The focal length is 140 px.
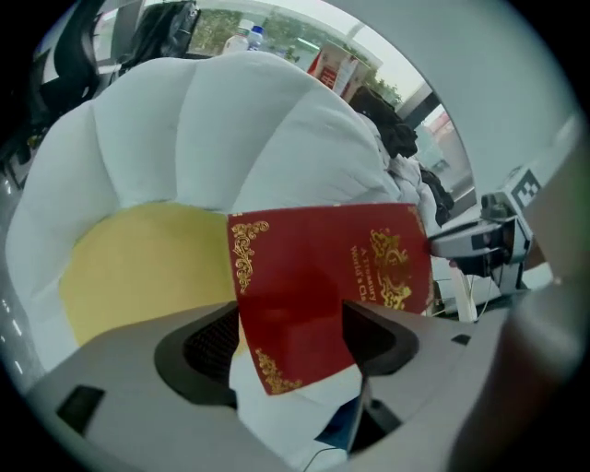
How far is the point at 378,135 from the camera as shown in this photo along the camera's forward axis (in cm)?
37.3

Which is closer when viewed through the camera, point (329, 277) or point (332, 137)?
point (329, 277)

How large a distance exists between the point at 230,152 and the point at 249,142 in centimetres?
4.1

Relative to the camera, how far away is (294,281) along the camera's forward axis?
95 millimetres

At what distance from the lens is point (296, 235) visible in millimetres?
99

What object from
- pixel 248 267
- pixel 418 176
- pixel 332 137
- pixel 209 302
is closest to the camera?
pixel 248 267

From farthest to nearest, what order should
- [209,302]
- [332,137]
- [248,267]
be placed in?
[332,137] → [209,302] → [248,267]

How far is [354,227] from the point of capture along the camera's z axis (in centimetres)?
11.3

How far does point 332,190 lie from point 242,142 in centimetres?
19.3

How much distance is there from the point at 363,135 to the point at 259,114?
0.208m

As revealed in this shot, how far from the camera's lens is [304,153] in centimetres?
23.4

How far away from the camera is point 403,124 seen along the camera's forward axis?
1.090 feet

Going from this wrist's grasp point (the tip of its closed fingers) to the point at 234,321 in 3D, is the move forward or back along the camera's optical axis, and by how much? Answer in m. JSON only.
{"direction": "back", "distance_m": 0.037}

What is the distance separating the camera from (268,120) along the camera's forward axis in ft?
0.691

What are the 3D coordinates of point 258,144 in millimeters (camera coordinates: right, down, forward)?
(-67, -170, 228)

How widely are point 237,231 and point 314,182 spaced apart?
8.04 inches

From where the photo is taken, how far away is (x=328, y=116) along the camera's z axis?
8.38 inches

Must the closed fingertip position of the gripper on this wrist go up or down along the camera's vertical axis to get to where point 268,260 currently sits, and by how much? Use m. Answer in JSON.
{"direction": "up", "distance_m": 0.036}

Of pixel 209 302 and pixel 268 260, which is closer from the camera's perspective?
pixel 268 260

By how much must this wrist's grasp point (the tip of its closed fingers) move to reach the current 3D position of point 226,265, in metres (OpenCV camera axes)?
(-0.131, 0.000, 0.125)

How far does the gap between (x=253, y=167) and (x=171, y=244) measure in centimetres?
20.6

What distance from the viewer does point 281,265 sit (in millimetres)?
94

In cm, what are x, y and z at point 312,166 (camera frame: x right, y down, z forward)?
(3.3, -12.9, 24.3)

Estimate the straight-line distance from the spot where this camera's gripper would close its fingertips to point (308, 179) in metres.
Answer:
0.213

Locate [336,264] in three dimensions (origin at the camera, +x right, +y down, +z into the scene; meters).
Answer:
(0.032, 0.022, 0.103)

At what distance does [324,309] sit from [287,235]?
0.202 feet

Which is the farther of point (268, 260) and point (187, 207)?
point (187, 207)
